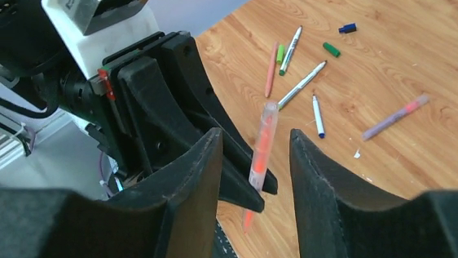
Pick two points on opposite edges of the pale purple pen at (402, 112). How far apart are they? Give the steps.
Physical span ≈ 12.2 cm
Edge pixels: (362, 138), (428, 96)
Span in the image = sqrt((428 - 362)^2 + (138 - 96)^2) = 78 px
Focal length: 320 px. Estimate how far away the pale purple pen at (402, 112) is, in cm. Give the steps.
Distance = focal length * physical span / span in the image = 320 * 12.2 / 78 = 50.1 cm
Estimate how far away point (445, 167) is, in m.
0.42
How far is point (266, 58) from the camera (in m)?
0.65
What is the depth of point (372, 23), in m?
0.62
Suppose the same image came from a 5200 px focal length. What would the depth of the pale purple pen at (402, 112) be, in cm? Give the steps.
Distance = focal length * physical span / span in the image = 5200 * 12.2 / 78 = 813.3 cm
